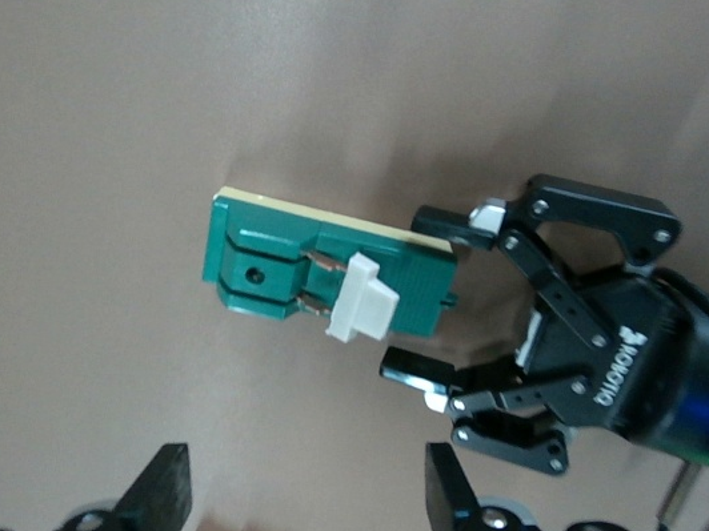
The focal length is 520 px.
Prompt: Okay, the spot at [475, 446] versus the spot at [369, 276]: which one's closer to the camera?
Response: the spot at [369, 276]

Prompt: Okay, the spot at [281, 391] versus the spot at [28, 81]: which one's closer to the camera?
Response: the spot at [28, 81]

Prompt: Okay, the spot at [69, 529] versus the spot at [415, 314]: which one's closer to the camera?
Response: the spot at [69, 529]

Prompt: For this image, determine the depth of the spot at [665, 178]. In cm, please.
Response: roughly 24.8 centimetres

